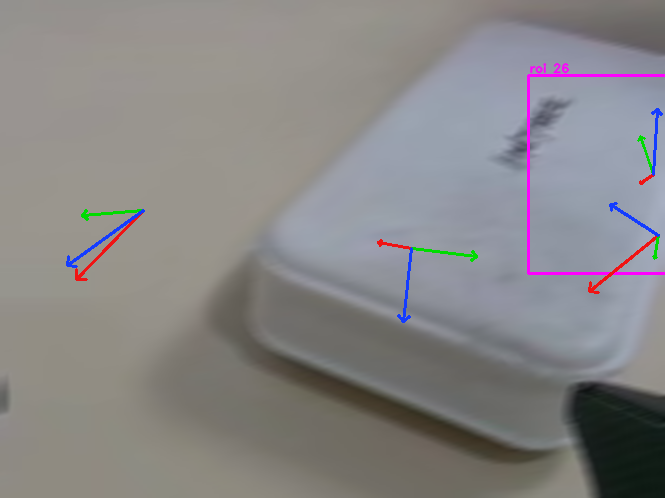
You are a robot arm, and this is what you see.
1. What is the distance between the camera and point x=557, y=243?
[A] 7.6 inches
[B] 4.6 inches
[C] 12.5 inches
[A]
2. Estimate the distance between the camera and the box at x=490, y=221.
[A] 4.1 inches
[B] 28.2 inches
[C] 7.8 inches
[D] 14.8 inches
[C]
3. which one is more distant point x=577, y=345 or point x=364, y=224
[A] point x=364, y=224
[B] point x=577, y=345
[A]
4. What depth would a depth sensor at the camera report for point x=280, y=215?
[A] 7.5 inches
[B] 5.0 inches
[A]
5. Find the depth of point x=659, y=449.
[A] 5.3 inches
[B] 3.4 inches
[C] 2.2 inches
[B]
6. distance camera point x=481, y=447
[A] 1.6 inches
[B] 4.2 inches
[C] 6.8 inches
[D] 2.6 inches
[C]
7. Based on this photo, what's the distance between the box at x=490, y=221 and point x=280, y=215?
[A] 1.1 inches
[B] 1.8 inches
[B]
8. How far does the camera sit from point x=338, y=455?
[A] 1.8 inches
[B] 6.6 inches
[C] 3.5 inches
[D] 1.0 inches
[B]
